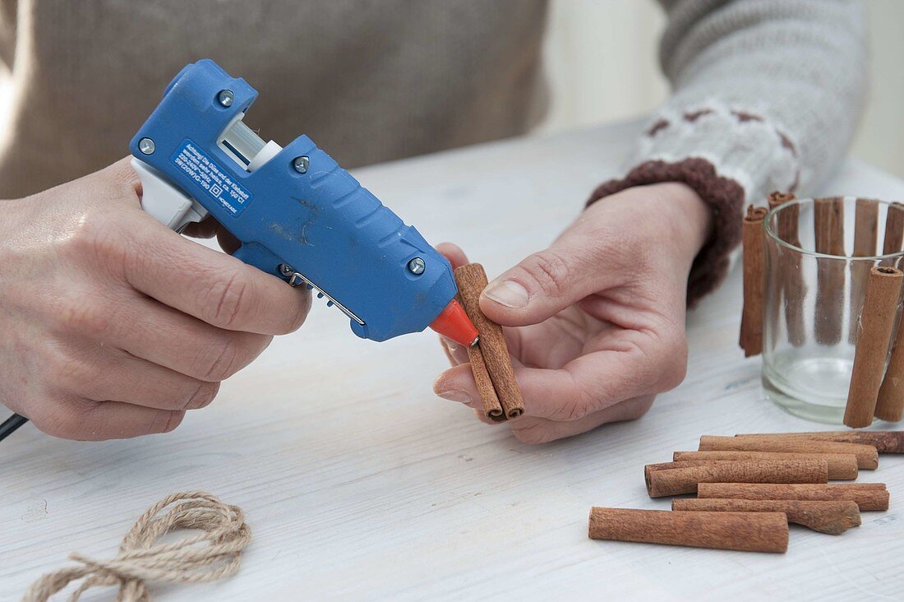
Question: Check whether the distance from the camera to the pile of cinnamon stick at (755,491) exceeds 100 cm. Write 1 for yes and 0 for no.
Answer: 0

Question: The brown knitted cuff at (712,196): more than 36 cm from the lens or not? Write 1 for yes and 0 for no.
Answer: 1

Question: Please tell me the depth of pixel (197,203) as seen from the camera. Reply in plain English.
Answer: Looks like 49.7 cm.

